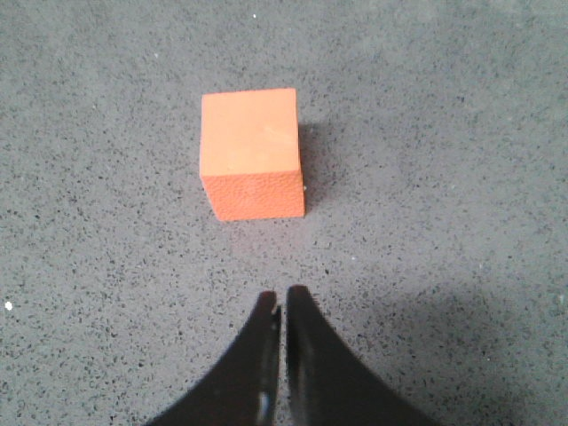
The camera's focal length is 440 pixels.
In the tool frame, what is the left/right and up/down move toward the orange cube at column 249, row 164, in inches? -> 0.9in left; 0.2in up.
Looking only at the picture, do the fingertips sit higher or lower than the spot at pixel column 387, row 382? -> Higher.
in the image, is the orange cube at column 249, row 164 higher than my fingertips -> Yes.
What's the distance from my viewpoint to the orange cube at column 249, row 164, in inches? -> 9.8in.
